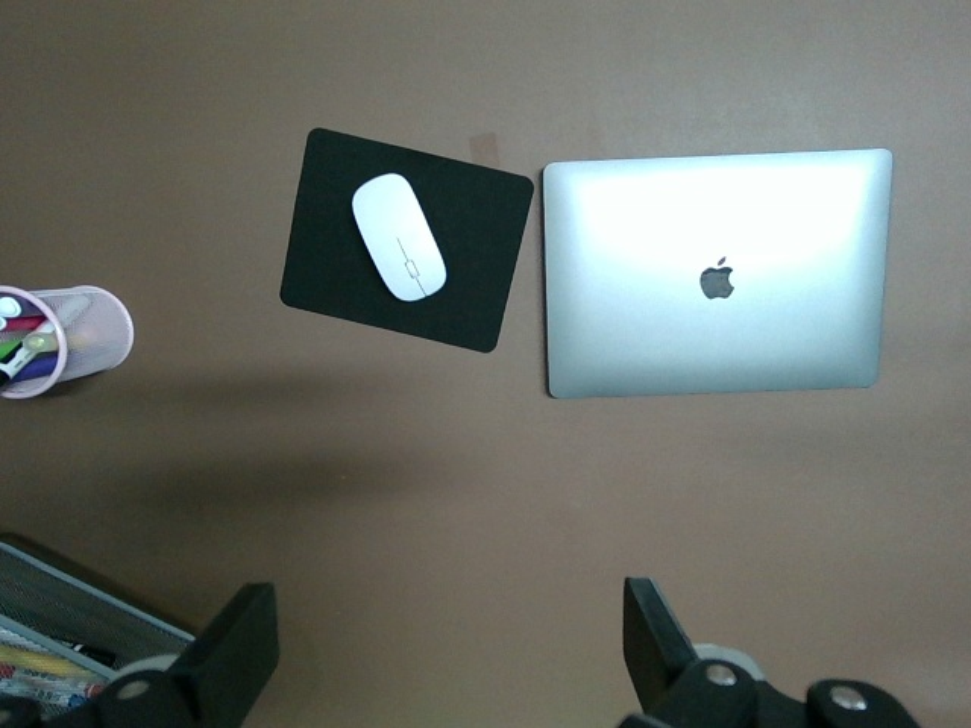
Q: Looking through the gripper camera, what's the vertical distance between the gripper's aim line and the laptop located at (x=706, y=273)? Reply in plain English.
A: Go 117 millimeters up.
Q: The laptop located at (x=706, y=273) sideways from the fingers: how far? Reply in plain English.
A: Close to 203 millimeters right.
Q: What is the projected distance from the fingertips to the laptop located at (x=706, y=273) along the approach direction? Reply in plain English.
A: Roughly 372 millimeters.
